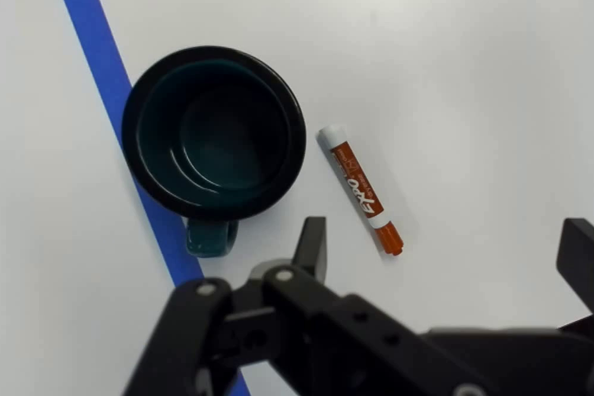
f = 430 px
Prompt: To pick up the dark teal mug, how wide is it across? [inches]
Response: 4.1

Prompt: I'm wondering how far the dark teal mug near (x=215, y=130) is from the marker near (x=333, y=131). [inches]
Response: 3.5

